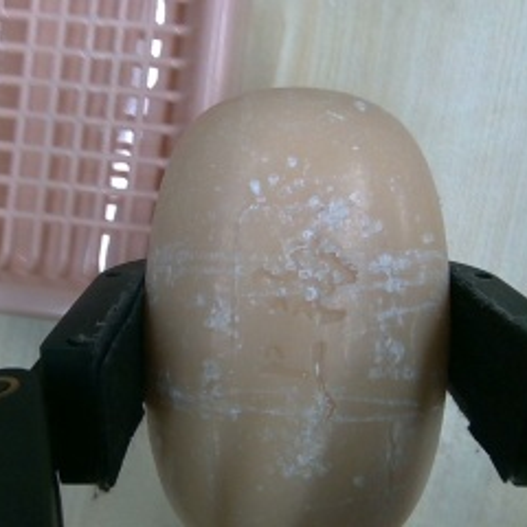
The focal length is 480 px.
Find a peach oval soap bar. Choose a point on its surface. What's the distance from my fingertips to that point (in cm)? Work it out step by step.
Where the fingertips would meet: pixel (291, 295), depth ≈ 11.4 cm
Peach oval soap bar: pixel (297, 258), depth ≈ 7.4 cm
Ahead = object depth - fingertip depth = 7.4 - 11.4 = -4.0 cm
Right of the fingertips ≈ -0.2 cm
Down from the fingertips ≈ -0.8 cm
Total distance = √(ahead² + right² + down²) = √((-4.0)² + (-0.2)² + (-0.8)²) = 4.1 cm
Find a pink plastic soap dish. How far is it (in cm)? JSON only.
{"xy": [58, 86], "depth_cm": 14.2}
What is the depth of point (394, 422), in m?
0.077
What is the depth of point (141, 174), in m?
0.139
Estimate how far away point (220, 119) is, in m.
0.082
